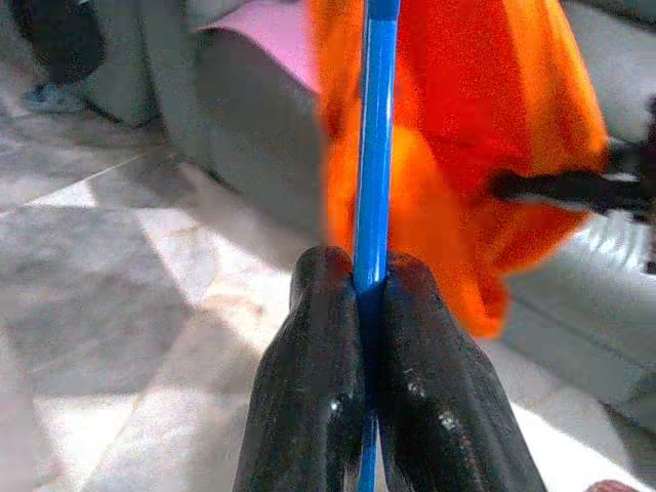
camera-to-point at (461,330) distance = 71 millimetres.
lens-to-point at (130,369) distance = 773 millimetres.
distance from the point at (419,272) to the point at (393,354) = 22 millimetres.
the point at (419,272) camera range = 81 millimetres.
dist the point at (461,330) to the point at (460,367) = 12 millimetres.
